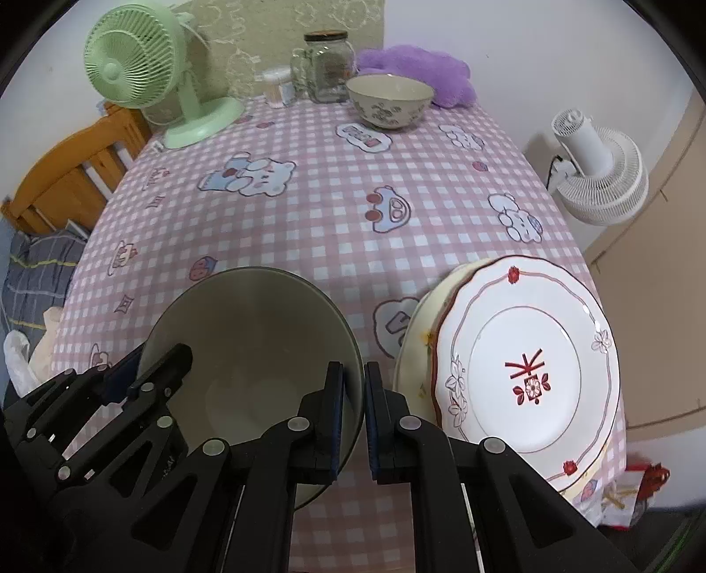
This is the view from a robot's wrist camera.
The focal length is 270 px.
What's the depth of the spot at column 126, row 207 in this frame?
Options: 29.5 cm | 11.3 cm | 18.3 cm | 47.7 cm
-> 29.5 cm
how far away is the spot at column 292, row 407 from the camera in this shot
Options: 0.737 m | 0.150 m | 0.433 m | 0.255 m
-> 0.150 m
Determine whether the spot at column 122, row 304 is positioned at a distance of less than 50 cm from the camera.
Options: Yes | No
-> Yes
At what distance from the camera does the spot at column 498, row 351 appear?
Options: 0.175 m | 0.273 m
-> 0.175 m
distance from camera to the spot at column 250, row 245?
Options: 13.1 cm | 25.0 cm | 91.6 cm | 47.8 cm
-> 25.0 cm
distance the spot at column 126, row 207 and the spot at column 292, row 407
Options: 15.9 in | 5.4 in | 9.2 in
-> 15.9 in
